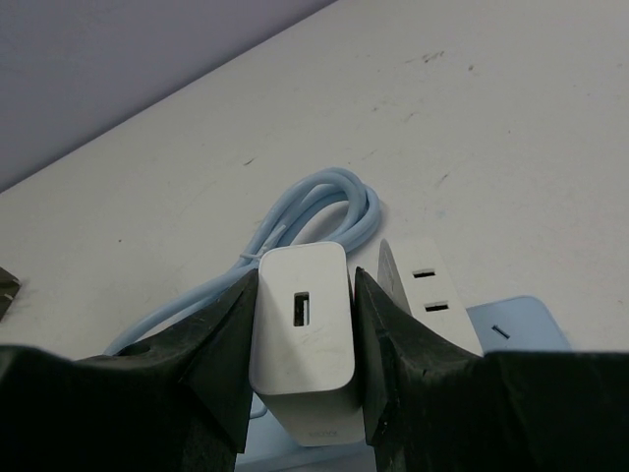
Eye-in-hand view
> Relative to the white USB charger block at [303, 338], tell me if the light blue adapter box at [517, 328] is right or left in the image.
right
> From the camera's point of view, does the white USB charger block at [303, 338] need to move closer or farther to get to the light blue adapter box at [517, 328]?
farther
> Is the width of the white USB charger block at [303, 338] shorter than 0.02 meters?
no
